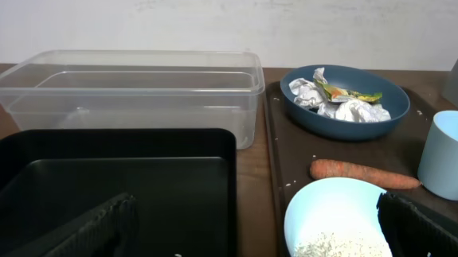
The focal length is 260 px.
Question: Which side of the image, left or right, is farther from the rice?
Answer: left

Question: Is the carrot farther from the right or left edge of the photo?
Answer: left

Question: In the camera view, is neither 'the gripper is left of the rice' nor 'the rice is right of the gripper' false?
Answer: yes

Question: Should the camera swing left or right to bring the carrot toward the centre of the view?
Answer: right

